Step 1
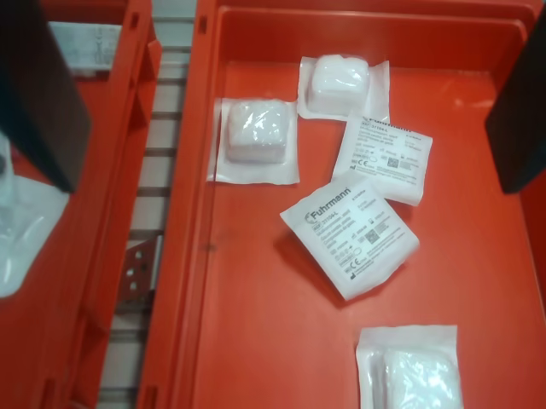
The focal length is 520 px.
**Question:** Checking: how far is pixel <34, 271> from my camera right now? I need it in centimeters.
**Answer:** 39.7

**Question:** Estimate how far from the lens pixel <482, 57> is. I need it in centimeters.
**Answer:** 49.3

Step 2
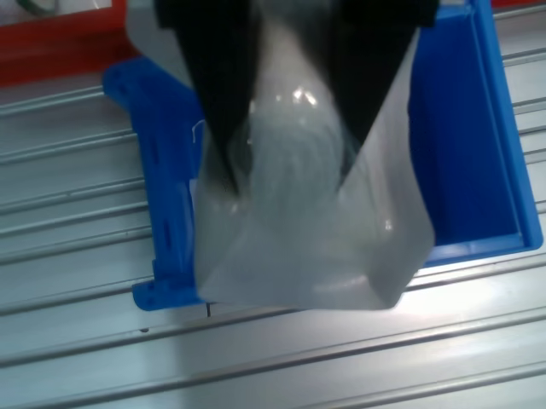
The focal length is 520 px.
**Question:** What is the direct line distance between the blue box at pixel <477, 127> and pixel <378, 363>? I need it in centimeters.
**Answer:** 19.5

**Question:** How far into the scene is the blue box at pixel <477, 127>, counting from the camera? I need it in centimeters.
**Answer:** 32.0

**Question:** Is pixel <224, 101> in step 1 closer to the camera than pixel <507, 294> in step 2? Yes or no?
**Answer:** No.

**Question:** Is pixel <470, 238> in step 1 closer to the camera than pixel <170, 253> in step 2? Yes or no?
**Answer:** No.

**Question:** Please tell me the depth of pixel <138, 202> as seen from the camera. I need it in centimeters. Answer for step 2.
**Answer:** 42.3

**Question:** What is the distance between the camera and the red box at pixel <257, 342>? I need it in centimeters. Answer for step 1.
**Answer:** 37.6

